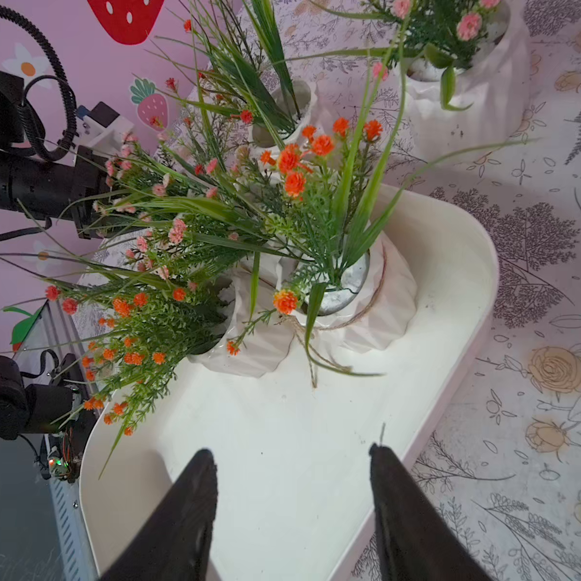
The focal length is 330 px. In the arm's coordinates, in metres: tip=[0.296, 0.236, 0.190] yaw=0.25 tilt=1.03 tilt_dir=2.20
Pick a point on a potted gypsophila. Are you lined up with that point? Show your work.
Potted gypsophila: at (468, 37)
Where the gripper would land, going straight down: (423, 464)
Gap right in the image ≈ 0.080 m
Gap up in the image ≈ 0.185 m
Image right, in the arm's axes = (cos(yaw), sin(yaw)) = (cos(0.25), sin(0.25)) = (0.969, 0.247)
Image up, in the arm's axes = (-sin(yaw), cos(yaw)) = (-0.247, 0.969)
Move = gap right · image right + gap up · image up = 0.080 · (0.969, 0.247) + 0.185 · (-0.247, 0.969) = (0.032, 0.199) m
Goal = tip + move = (0.296, 0.236) + (0.032, 0.199) = (0.328, 0.435) m
Distance to move = √(0.032² + 0.199²) = 0.202 m
Lined up (within 0.02 m)? 0.202 ≥ 0.02, so no
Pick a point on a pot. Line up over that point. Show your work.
Pot: at (491, 87)
Where the gripper would land, going straight down: (423, 464)
Gap right in the image ≈ 0.095 m
Gap up in the image ≈ 0.220 m
Image right, in the arm's axes = (cos(yaw), sin(yaw)) = (cos(0.25), sin(0.25)) = (0.969, 0.247)
Image up, in the arm's axes = (-sin(yaw), cos(yaw)) = (-0.247, 0.969)
Move = gap right · image right + gap up · image up = 0.095 · (0.969, 0.247) + 0.220 · (-0.247, 0.969) = (0.038, 0.237) m
Goal = tip + move = (0.296, 0.236) + (0.038, 0.237) = (0.334, 0.473) m
Distance to move = √(0.038² + 0.237²) = 0.240 m
Lined up already (within 0.02 m)? 0.240 ≥ 0.02, so no
